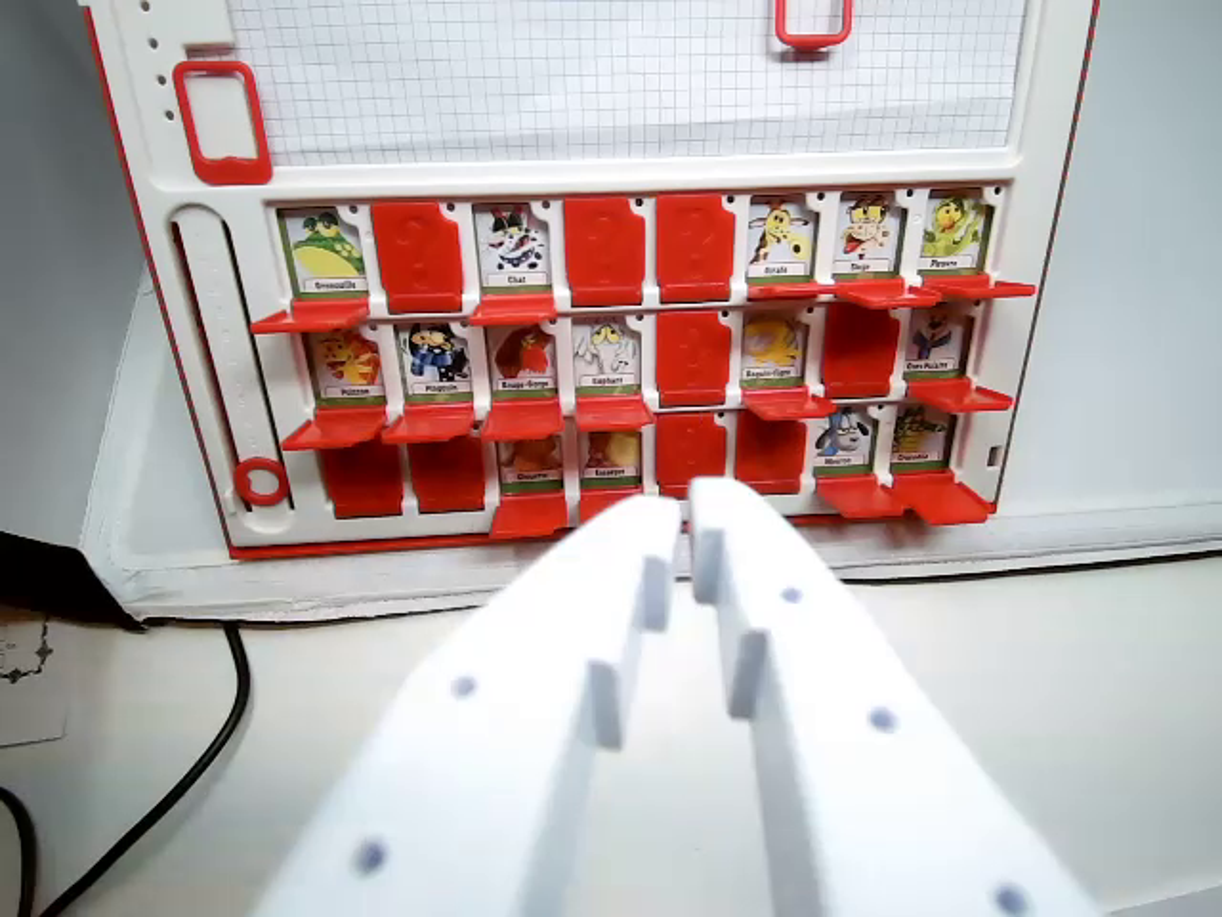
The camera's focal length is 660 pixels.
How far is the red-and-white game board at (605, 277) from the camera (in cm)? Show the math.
Actual size ~ 31.2 cm
Endpoints: (157, 277), (1035, 277)
Size in the image = 1035 - 157 = 878 px
Distance from the camera = focal length * actual size / size in the image = 660 * 31.2 / 878 = 23.5 cm
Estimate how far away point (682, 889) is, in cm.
24.2
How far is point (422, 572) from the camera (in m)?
0.272
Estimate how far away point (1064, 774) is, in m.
0.259
